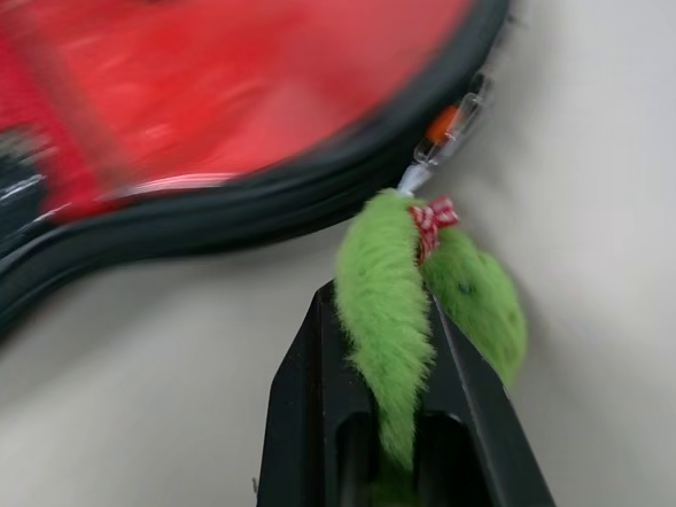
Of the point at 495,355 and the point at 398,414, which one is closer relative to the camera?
the point at 398,414

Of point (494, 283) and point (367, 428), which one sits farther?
point (494, 283)

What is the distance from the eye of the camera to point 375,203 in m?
0.086

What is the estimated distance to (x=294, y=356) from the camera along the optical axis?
2.66 inches

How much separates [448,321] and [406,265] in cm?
1.1

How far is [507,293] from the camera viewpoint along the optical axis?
97 mm

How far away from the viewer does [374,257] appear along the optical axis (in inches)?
2.92

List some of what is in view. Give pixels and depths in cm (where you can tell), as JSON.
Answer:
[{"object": "green zipper charm", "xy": [393, 299], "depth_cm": 6.9}, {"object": "zip puller", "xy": [444, 132]}]

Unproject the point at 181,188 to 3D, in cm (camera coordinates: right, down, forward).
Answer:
(-3.1, -1.3, 8.9)

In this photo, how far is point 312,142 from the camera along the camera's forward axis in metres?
0.093

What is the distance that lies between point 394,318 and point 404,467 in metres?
0.020

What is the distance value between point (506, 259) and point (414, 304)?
51mm

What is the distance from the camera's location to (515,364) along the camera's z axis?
9.8cm

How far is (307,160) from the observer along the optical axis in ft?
0.293

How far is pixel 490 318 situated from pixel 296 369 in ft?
0.159

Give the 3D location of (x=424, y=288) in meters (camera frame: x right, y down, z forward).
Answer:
(0.014, 0.006, 0.073)

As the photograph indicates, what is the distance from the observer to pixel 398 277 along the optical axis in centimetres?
7.2
